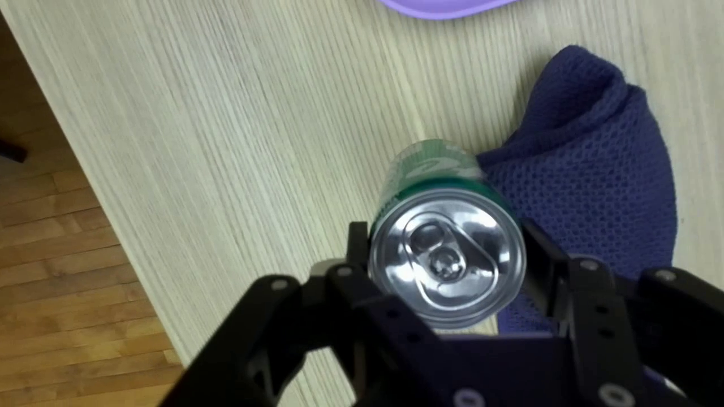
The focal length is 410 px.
> Give the depth of the can at (x=446, y=260) relative to the camera. Reply in plain English.
The camera is 14.6 cm from the can at (x=446, y=260).
> How far does the camera sit from the spot at (x=663, y=56)? Reply in plain English.
I'd estimate 26.8 cm.
> Tell me how far into the scene the spot at (x=174, y=357) sits, measured from the camera. Reply in plain English.
The depth is 127.0 cm.
> Can you tell me which is farther away, the spot at (x=117, y=79) or the spot at (x=425, y=238)? Reply in plain English.
The spot at (x=117, y=79) is the farther one.
> What's the as-the-crow-flies distance from the spot at (x=663, y=56) to the can at (x=446, y=260)? Reply in plain English.
approx 23.5 cm
> Which one's further back, the spot at (x=602, y=264) or the spot at (x=29, y=119)? Reply in plain English.
The spot at (x=29, y=119) lies farther out.
